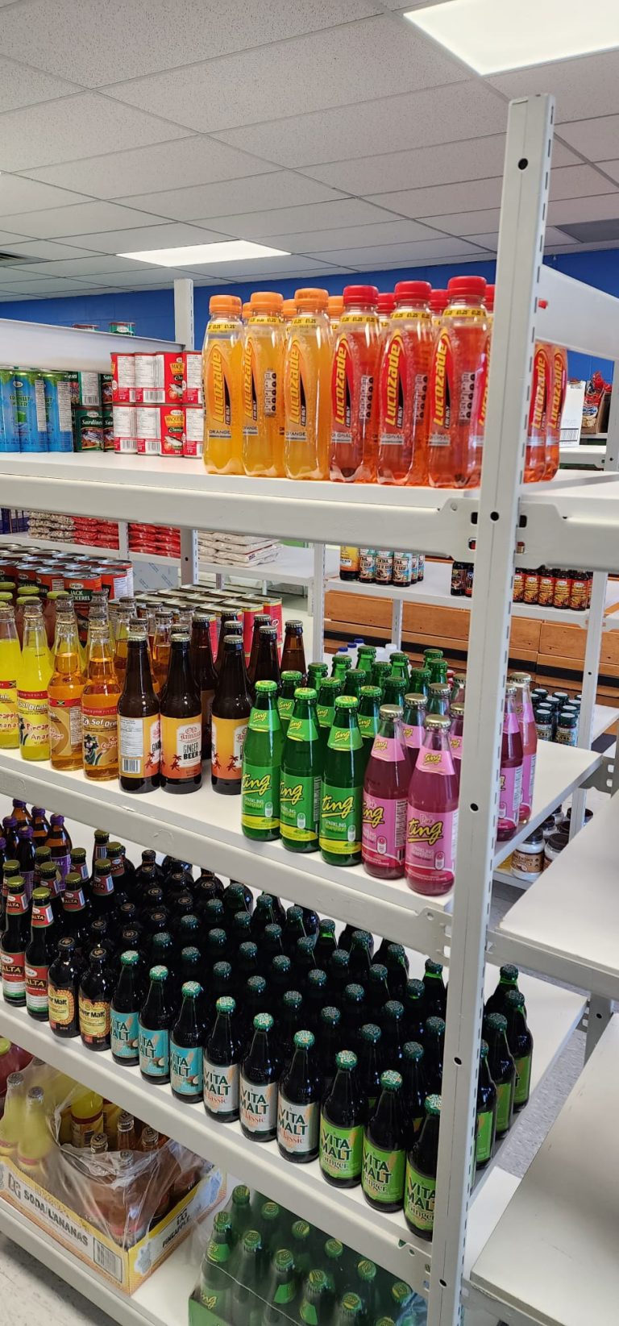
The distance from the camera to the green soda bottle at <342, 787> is 1.29 m.
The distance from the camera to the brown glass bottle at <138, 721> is 1.48 m.
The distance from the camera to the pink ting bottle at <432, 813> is 1.20 m.
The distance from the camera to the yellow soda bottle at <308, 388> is 1.25 m.
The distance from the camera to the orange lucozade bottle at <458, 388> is 1.13 m.
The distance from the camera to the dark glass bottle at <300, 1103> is 1.42 m.
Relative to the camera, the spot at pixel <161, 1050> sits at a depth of 1.58 m.
